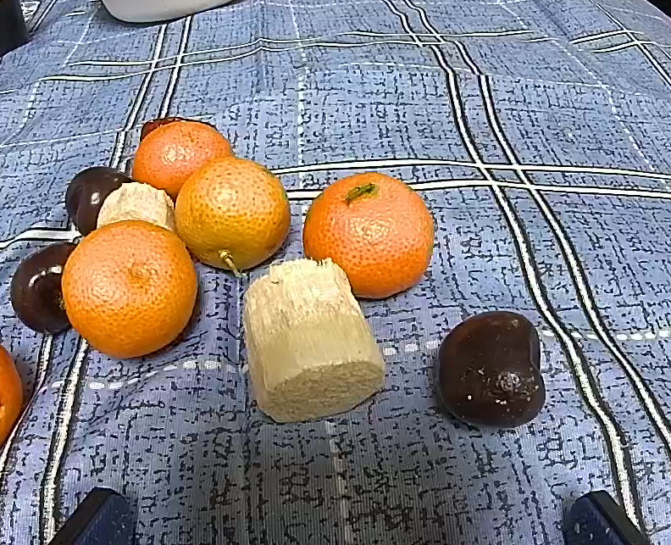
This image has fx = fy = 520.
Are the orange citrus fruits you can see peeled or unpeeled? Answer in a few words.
They are unpeeled.
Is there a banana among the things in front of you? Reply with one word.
No
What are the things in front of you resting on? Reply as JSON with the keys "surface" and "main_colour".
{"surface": "cloth", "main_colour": "blue"}
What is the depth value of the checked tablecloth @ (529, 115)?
approx. 22.3 centimeters
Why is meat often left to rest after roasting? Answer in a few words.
To help it keep its juices.
